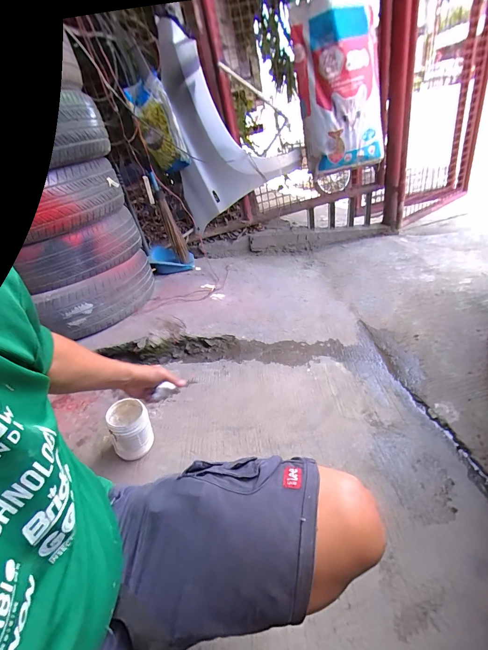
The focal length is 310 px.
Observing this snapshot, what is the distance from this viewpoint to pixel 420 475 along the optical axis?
2.606 ft

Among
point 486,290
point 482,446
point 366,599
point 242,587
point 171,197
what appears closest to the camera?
point 242,587

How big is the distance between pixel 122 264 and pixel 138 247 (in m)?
0.159

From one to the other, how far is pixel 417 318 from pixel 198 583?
52.03 inches

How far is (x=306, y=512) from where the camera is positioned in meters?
0.345

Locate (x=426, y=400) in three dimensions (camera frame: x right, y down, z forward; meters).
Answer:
(0.593, 0.245, 0.993)

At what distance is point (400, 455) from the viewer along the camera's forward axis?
83.7 centimetres

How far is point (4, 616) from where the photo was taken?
8.09 inches

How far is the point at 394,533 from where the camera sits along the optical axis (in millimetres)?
677

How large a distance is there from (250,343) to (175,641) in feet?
3.075

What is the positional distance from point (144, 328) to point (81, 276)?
34.9 centimetres

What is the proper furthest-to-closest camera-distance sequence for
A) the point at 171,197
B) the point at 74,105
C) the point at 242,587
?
1. the point at 171,197
2. the point at 74,105
3. the point at 242,587

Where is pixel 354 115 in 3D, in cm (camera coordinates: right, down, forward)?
(59.1, -112.9, 164.1)

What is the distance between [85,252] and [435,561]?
1.487m

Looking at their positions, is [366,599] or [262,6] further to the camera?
[262,6]

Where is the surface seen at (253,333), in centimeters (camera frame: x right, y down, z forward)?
(3.9, 3.5, 130.6)

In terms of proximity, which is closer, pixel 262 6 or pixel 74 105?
pixel 74 105

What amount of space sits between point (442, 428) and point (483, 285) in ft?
3.060

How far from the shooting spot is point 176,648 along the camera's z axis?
36.0cm

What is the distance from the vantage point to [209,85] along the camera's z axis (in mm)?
1623

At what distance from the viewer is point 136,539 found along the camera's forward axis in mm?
380

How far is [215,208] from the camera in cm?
183.5

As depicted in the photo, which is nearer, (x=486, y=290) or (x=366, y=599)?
(x=366, y=599)
